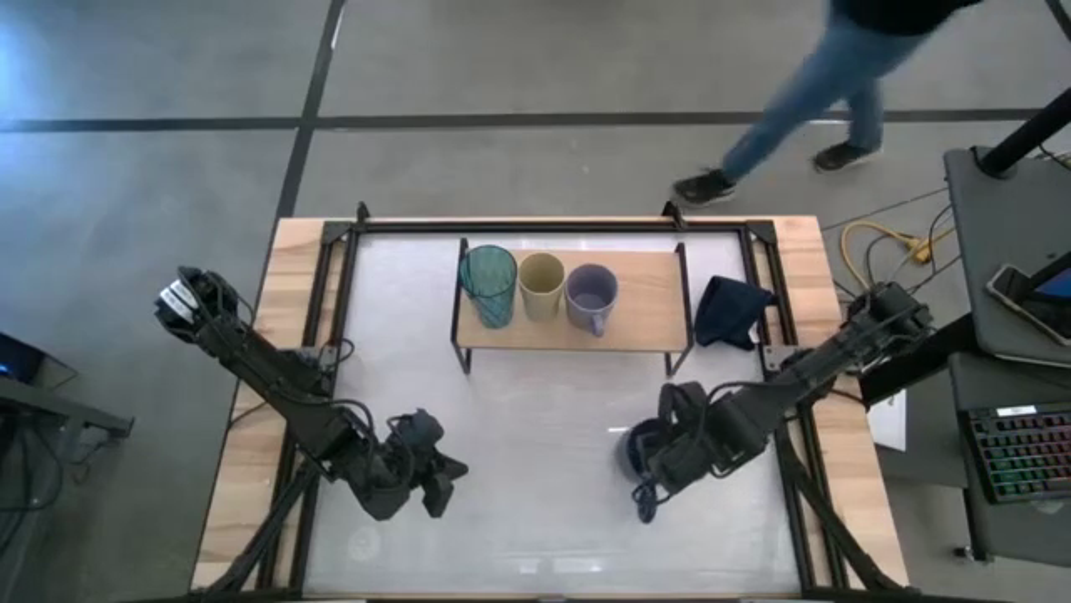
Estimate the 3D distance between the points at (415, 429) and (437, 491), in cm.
9.8
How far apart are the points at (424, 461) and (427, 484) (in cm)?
3.6
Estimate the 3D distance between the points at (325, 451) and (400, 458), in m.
0.11
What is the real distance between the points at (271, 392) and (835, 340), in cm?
70.2
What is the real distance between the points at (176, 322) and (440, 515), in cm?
43.1
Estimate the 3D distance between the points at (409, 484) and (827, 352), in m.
0.60
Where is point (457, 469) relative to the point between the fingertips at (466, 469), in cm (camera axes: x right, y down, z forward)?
-1.0, -0.8, -2.4
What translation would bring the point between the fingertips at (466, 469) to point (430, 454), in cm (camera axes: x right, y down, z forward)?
-5.1, -3.4, -3.4
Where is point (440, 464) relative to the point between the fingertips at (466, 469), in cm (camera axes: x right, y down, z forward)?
-3.0, -2.8, -6.5
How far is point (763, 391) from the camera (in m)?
0.65
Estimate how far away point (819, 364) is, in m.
0.64
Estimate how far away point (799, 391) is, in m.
0.64
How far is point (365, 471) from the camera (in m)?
0.67
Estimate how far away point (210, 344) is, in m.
0.65
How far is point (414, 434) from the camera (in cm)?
78.5
